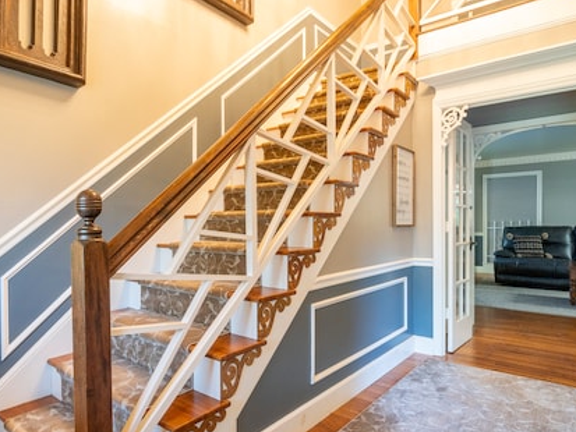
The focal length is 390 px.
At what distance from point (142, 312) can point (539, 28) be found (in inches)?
122

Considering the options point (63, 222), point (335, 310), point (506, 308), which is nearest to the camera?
point (63, 222)

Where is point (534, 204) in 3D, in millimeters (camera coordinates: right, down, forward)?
(5106, -243, 8612)

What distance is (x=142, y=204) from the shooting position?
7.46ft

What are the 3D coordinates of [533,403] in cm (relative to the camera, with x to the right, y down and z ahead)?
(146, 113, 247)

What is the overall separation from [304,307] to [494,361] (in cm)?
201

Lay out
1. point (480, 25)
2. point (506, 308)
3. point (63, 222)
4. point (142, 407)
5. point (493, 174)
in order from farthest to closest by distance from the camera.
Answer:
1. point (493, 174)
2. point (506, 308)
3. point (480, 25)
4. point (63, 222)
5. point (142, 407)

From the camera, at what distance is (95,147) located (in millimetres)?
2071

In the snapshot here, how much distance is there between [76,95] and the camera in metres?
1.99

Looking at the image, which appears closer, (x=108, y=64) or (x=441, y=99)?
(x=108, y=64)

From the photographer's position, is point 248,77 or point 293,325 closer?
point 293,325

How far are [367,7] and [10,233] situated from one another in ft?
7.72

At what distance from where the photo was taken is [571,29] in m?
2.66

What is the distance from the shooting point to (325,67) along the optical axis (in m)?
2.15

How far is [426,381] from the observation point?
2.76 metres

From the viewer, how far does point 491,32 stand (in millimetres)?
2916

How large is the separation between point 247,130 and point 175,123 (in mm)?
1127

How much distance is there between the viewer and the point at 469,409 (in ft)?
7.78

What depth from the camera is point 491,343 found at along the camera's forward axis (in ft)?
12.0

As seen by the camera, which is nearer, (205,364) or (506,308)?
(205,364)

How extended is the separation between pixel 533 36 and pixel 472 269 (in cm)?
199

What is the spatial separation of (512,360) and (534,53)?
2.28 m

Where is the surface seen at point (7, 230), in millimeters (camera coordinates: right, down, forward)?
(-1311, 69, 1738)
